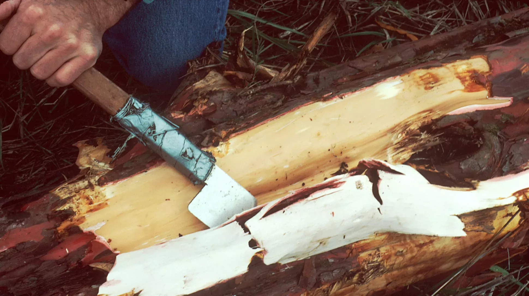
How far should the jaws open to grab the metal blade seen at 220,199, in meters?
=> Close to 0.050 meters.
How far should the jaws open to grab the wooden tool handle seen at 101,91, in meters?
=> Close to 0.027 meters.
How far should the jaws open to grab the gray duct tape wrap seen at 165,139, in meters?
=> Close to 0.033 meters.
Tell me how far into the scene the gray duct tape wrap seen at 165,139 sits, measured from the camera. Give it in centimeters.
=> Maybe 42.5 centimeters.
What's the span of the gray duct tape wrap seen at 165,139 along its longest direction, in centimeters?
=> It measures roughly 10.8 centimeters.
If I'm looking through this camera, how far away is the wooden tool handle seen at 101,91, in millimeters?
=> It's about 424 millimeters away.
